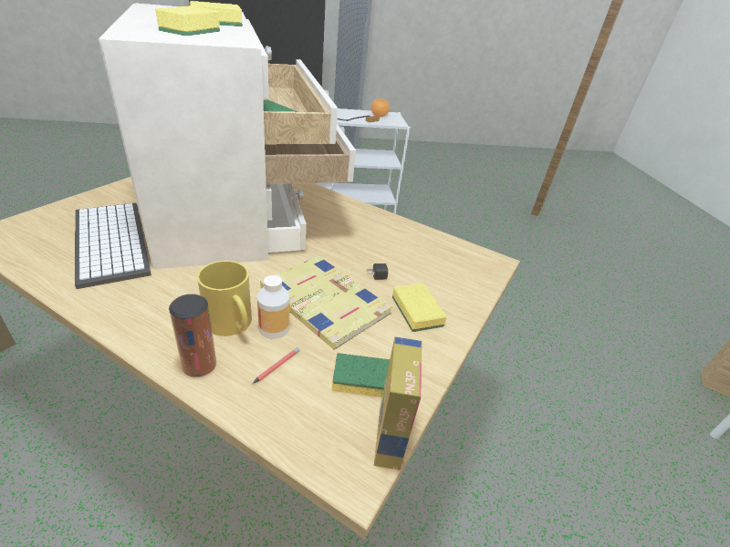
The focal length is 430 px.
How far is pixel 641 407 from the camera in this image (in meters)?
1.687

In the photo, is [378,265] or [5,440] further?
[5,440]

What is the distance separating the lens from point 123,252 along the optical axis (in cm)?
89.0

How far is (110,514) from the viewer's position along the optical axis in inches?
46.69

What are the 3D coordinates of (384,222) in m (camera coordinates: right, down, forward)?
(0.052, -0.135, 1.140)

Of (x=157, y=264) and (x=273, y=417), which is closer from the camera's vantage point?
(x=273, y=417)

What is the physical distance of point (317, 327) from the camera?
0.776m

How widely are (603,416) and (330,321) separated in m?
1.366

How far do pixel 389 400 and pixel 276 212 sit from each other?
28.07 inches

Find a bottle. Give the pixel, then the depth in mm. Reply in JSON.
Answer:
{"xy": [273, 308], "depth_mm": 721}

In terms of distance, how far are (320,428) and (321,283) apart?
32.7 centimetres

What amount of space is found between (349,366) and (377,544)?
78.6 centimetres

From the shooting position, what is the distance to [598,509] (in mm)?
1343

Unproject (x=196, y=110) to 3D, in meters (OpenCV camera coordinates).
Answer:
(-0.286, -0.277, 0.729)

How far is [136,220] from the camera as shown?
3.280 ft

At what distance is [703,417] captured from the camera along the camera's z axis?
66.28 inches

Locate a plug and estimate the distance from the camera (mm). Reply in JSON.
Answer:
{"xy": [379, 272], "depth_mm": 919}

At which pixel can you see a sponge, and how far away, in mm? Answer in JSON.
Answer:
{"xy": [359, 375], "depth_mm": 686}

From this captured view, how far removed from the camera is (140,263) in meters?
0.871

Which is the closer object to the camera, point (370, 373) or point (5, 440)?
point (370, 373)
